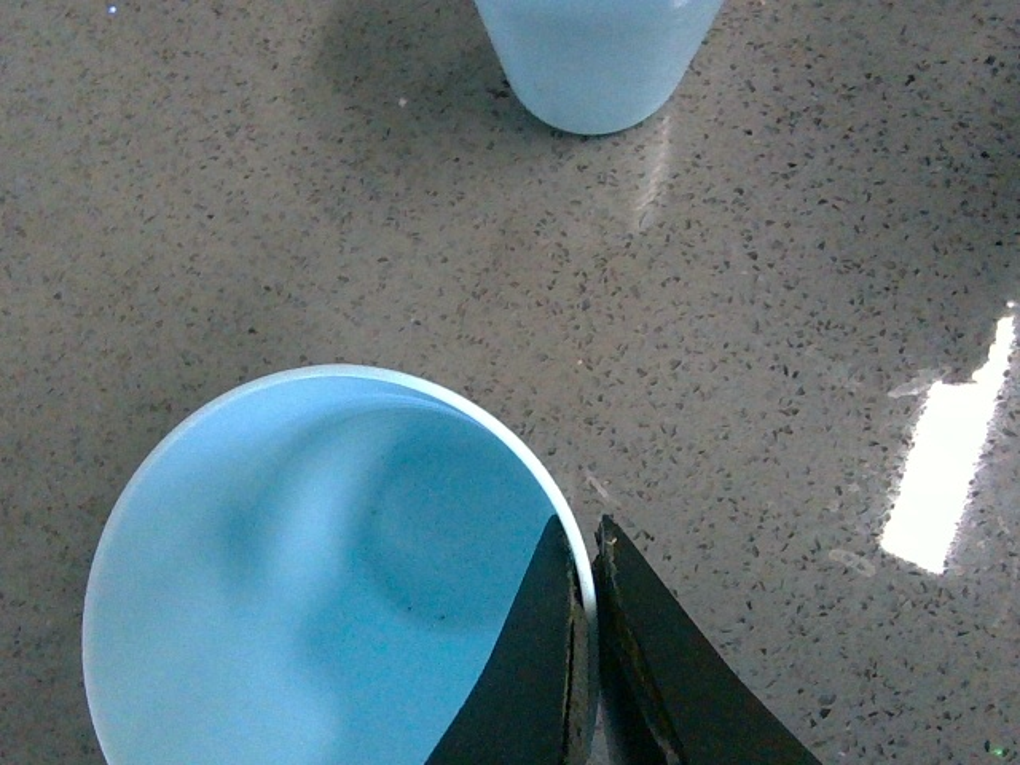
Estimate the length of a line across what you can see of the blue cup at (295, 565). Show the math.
Physical size ≈ 7.2 cm
Edge pixels: (91, 565), (588, 565)
Apparent size = 588 - 91 = 497 px
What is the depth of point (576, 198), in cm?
19.8
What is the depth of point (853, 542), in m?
0.179
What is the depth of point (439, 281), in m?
0.199
